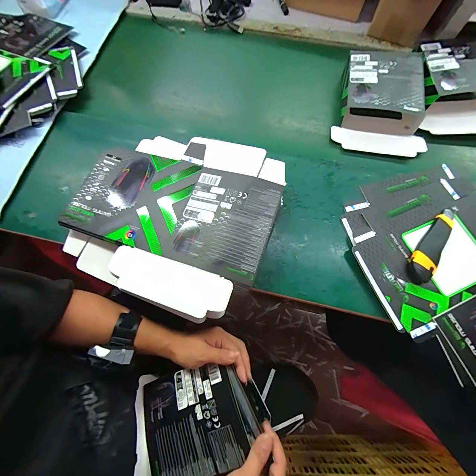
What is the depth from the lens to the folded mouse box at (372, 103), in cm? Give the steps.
Edges: (378, 50), (378, 154)
Actual size across the line of sight ≈ 23.3 cm
Size in pixels = 154 - 50 = 104 px
Focal length ≈ 230 px
Distance from the camera = focal length × actual size / size in pixels = 230 × 23.3 / 104 = 51.5 cm
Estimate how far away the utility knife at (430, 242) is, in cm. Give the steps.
Edges: (446, 209), (416, 284)
Actual size across the line of sight ≈ 14.1 cm
Size in pixels = √((446 - 416)² + (284 - 209)²) = 81 px
Distance from the camera = focal length × actual size / size in pixels = 230 × 14.1 / 81 = 40.0 cm
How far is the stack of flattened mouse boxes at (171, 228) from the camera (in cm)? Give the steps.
Edges: (84, 179), (262, 255)
Actual size across the line of sight ≈ 35.0 cm
Size in pixels = √((262 - 84)² + (255 - 179)²) = 194 px
Distance from the camera = focal length × actual size / size in pixels = 230 × 35.0 / 194 = 41.5 cm
